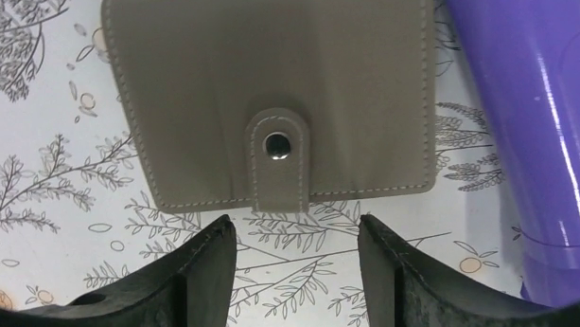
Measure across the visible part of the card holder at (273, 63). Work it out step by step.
Actual size ≈ 10.3 cm
Edges: (126, 112), (433, 72)
Apparent size = sqrt((433 - 126)^2 + (112 - 72)^2) = 310 px
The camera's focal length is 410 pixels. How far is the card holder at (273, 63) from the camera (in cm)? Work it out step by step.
Distance from the camera = focal length * actual size / apparent size = 410 * 10.3 / 310 = 13.6 cm
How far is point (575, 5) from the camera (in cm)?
10.3
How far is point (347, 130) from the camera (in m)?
0.137
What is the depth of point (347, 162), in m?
0.142
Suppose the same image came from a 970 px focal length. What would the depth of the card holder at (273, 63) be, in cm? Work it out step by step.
Distance from the camera = focal length * actual size / apparent size = 970 * 10.3 / 310 = 32.2 cm
